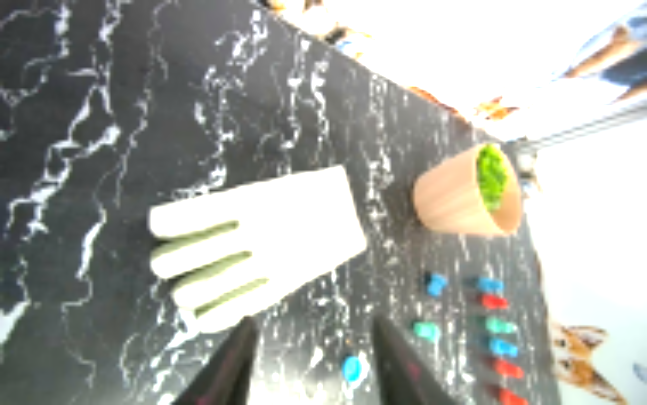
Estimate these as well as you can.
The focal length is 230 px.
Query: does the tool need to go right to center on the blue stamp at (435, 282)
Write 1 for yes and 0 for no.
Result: 1
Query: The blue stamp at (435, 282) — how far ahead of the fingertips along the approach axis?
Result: 23.0 centimetres.
